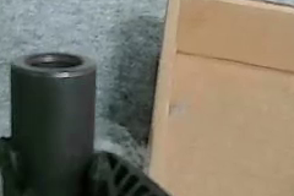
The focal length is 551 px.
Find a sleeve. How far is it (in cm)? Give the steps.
Position in the image: (52, 116)
Edges: (10, 140), (94, 142)
Span in the image = √((94 − 10)² + (142 − 140)²) = 84 px
Physical span ≈ 1.9 cm
Depth = focal length × physical span / span in the image = 551 × 1.9 / 84 = 12.5 cm
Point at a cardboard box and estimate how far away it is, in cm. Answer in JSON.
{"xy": [288, 24], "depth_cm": 28.7}
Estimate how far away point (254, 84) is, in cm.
29.8
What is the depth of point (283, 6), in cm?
28.5
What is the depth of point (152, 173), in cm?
19.6
